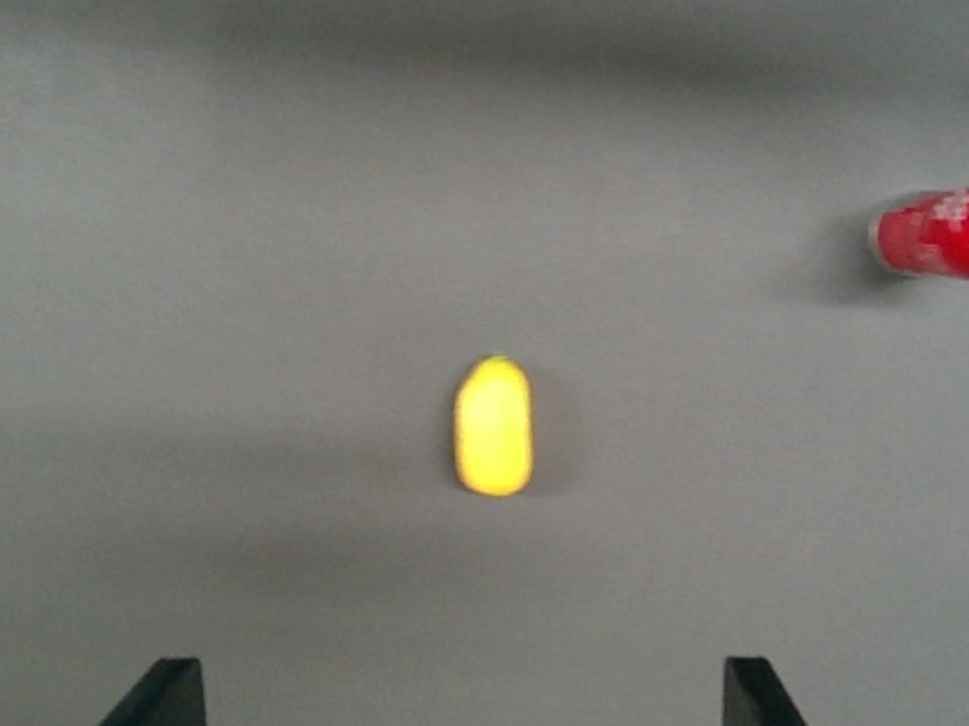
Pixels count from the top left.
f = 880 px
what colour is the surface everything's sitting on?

Plain grey

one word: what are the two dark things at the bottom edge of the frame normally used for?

Gripping

Not the length, the width: how wide is the yellow lemon seen at (492, 428) in inches?

1.9 inches.

How long is the yellow lemon seen at (492, 428) please in inches?

3.4 inches.

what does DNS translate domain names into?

IP addresses

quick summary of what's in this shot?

A blurry view of a grey surface with a rounded yellow object near the middle, part of a red cylindrical object at the right edge, and two dark gripper tips at the bottom.

